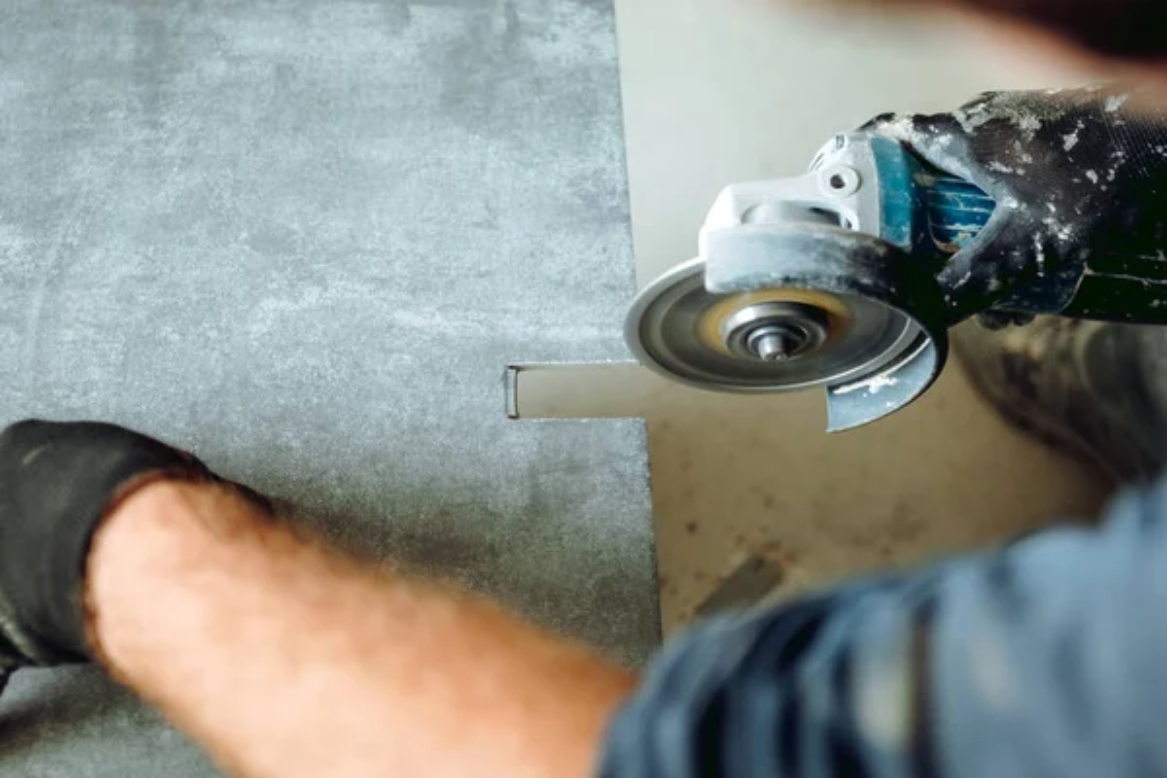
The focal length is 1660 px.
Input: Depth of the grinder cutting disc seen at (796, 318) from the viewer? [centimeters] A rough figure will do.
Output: 68
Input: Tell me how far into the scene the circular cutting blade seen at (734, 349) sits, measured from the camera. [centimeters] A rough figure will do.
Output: 71
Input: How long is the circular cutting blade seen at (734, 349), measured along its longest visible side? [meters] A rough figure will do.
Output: 0.12
